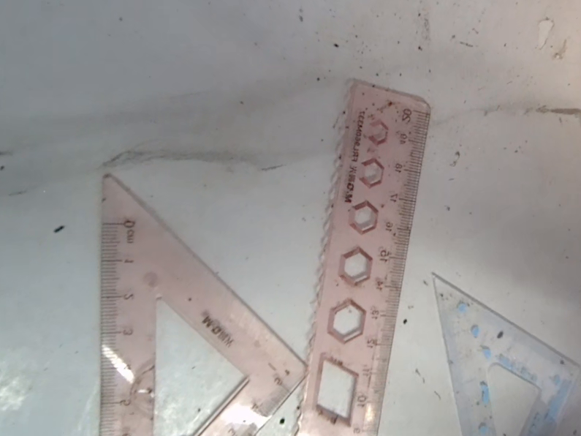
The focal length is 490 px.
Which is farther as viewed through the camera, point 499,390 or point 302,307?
point 499,390

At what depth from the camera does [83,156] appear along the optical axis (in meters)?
0.152

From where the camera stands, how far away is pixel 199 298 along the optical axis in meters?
0.163

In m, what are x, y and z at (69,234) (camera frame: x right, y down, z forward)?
(-0.059, 0.004, 0.154)

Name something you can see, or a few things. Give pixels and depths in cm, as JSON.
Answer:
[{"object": "rulers", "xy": [360, 292], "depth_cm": 17.3}]

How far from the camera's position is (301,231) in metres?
0.167

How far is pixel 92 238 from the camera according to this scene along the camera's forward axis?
0.155 meters

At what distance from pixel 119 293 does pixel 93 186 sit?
0.098 feet

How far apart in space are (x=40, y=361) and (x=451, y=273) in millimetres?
132

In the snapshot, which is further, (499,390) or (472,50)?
(499,390)

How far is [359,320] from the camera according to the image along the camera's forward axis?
0.174 meters

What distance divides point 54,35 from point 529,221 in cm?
17.0

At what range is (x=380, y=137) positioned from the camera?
167 millimetres

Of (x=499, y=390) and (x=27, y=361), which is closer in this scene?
(x=27, y=361)

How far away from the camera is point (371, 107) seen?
166 millimetres

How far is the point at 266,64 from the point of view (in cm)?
15.8

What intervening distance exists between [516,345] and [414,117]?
99mm

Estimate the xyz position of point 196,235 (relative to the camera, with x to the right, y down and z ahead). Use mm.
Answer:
(-27, 5, 161)
